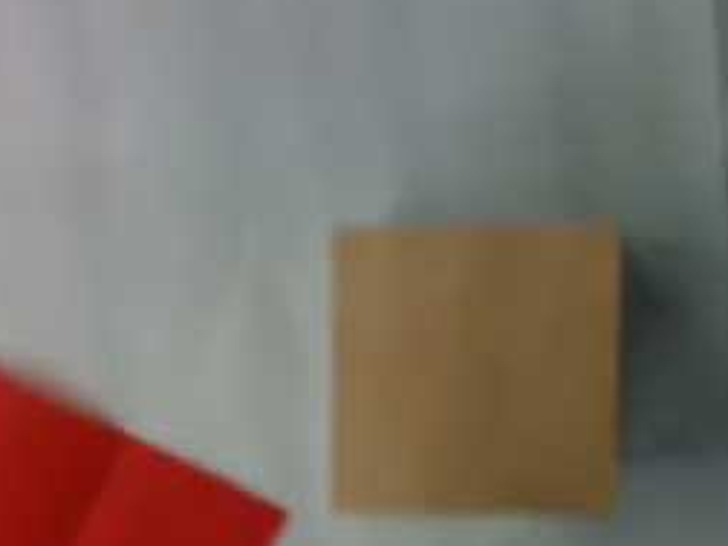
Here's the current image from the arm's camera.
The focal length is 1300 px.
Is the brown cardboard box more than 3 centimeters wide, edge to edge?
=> Yes
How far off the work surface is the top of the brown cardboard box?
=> Its top is 6.0 centimeters up.
